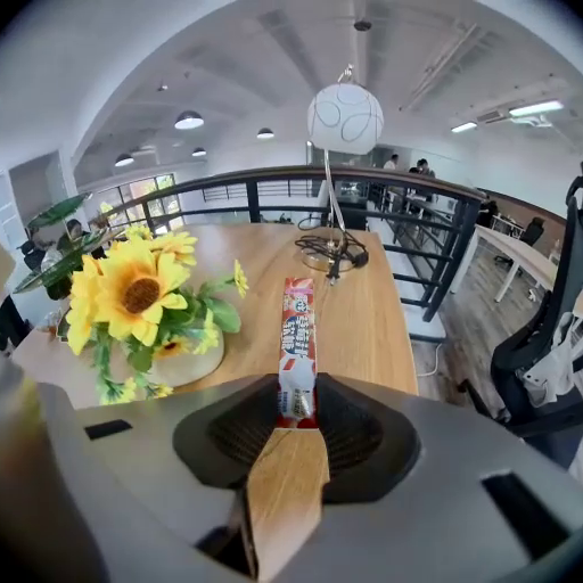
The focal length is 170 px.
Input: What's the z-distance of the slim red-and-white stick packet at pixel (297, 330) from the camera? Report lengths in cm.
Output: 12.3 centimeters
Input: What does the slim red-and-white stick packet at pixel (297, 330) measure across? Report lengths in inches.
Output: 1.0 inches
